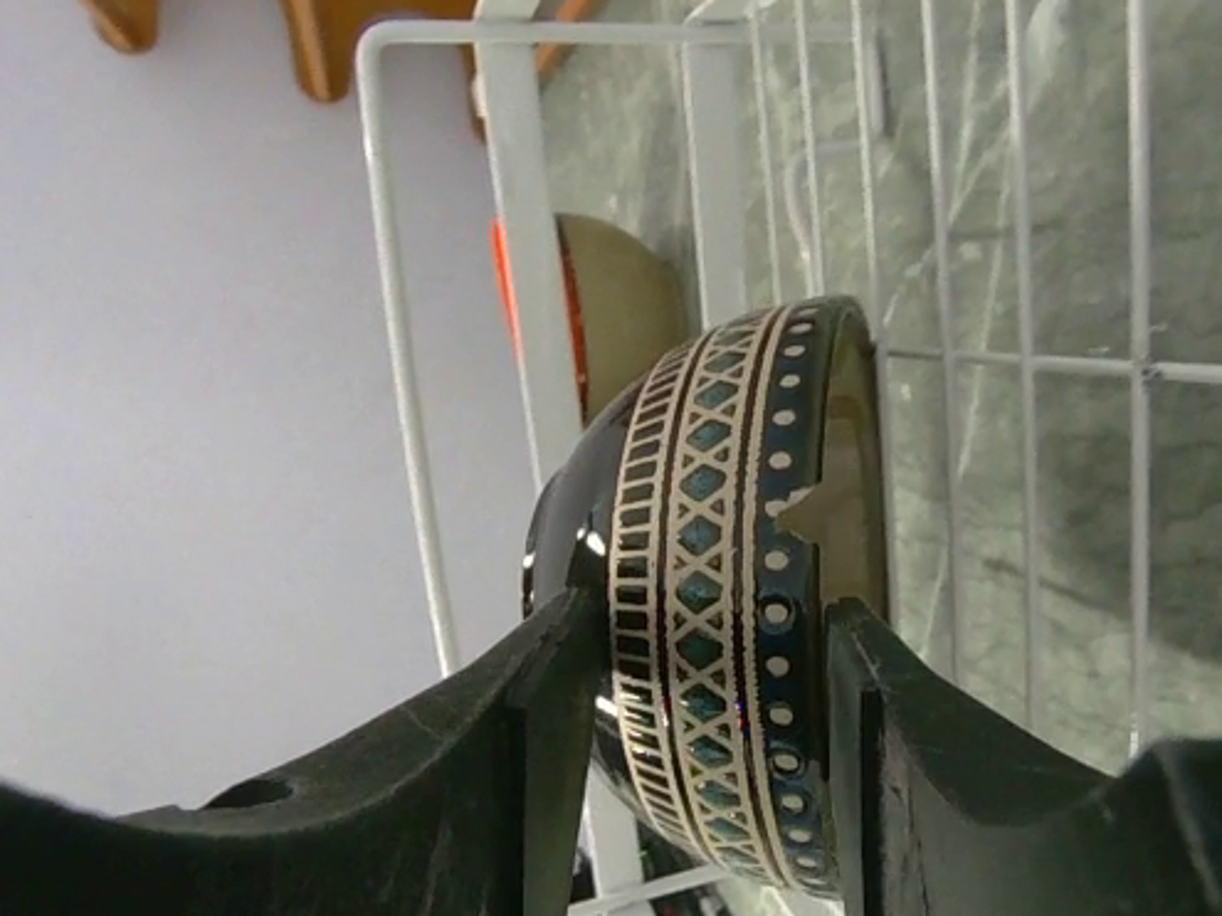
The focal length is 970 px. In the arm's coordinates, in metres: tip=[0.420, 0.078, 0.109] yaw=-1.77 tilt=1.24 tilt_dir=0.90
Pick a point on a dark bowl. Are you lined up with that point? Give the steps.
Dark bowl: at (714, 499)
Going straight down, the gripper lands at: (731, 603)
Gap right in the picture ≈ -0.003 m
Gap up in the picture ≈ 0.016 m
Picture right, in the arm's axes = (cos(yaw), sin(yaw)) = (cos(-1.77), sin(-1.77)) = (-0.198, -0.980)
Picture up, in the arm's axes = (-sin(yaw), cos(yaw)) = (0.980, -0.198)
Move = gap right * picture right + gap up * picture up = -0.003 * (-0.198, -0.980) + 0.016 * (0.980, -0.198) = (0.016, 0.000) m
Target = tip + move = (0.420, 0.078) + (0.016, 0.000) = (0.436, 0.078) m
Distance to move = sqrt(0.016^2 + 0.000^2) = 0.016 m
Lined up (within 0.02 m)? 0.016 < 0.02, so yes
